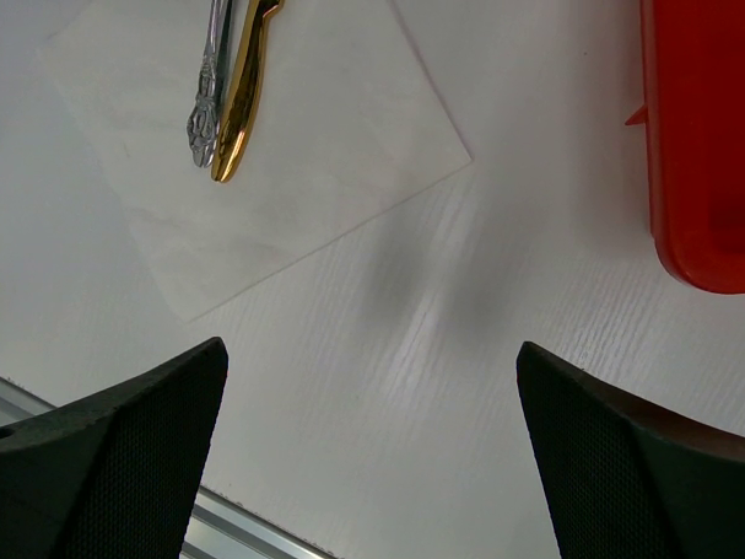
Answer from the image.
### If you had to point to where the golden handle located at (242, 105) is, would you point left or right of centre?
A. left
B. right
A

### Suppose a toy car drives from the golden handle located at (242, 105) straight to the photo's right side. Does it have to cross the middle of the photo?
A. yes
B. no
A

